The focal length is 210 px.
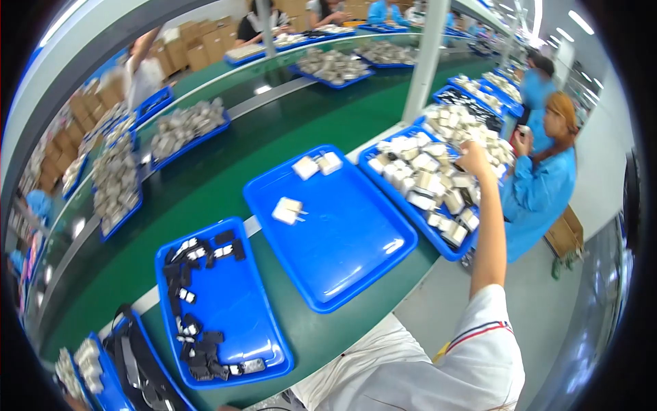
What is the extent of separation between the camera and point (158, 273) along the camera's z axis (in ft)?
1.163

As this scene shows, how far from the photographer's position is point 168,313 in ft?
1.008

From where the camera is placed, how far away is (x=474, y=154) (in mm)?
319

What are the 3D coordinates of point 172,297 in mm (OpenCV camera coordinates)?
(-314, 204, 331)

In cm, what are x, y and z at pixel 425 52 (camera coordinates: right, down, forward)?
(27.4, -38.4, 38.8)

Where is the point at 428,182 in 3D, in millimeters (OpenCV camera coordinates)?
(218, -38, 380)

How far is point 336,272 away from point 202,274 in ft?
0.921

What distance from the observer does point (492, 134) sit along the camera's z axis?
0.463 m

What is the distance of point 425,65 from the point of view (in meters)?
0.414

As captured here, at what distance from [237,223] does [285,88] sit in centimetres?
60.4

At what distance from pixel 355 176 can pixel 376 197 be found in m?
0.072

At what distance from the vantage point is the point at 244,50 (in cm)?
100.2

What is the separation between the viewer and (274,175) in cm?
47.8

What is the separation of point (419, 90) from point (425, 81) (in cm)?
3.5

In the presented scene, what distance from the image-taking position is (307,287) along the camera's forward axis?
352 millimetres

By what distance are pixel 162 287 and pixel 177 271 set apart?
0.055m

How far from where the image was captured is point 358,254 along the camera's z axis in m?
0.393
